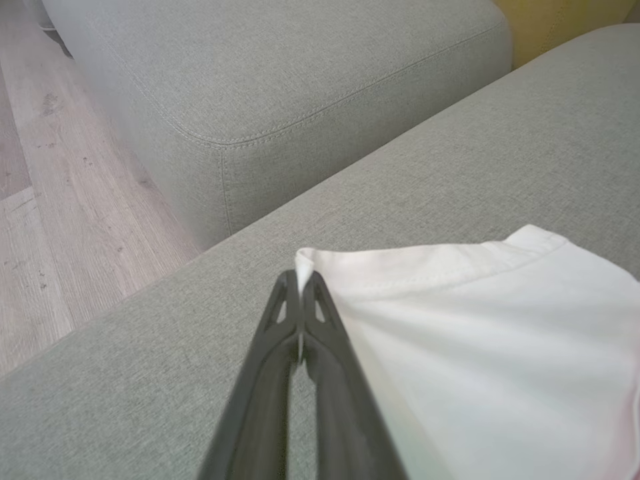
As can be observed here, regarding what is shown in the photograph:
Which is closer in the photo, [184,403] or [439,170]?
[184,403]

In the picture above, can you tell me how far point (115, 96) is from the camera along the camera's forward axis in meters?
0.467

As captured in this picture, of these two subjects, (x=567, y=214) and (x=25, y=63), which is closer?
(x=567, y=214)

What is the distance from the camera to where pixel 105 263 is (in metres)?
0.636

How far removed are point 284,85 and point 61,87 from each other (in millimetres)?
1106

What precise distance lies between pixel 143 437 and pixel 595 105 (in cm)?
41.4

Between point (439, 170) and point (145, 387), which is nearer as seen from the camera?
point (145, 387)

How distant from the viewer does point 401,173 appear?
259mm

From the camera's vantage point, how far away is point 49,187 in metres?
0.760

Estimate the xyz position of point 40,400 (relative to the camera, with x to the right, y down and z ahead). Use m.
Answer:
(-0.155, 0.089, 0.162)

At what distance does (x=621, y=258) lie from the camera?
7.49 inches

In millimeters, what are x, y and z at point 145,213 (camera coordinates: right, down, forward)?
(-396, -60, 713)

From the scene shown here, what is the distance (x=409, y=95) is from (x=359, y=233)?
28.7 cm

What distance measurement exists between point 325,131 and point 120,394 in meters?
0.314

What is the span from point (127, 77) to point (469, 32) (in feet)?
1.530

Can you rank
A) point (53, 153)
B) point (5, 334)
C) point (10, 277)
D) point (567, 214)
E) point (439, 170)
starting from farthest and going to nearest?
1. point (53, 153)
2. point (10, 277)
3. point (5, 334)
4. point (439, 170)
5. point (567, 214)

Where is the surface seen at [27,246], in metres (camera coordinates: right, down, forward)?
(-0.639, 0.013, 0.656)

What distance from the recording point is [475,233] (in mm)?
206

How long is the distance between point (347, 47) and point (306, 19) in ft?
0.255

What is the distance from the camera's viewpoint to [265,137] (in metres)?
0.343

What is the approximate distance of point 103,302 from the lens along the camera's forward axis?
583 mm

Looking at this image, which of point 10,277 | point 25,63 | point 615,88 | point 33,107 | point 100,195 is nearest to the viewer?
point 615,88

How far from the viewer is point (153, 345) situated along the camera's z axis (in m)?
0.177
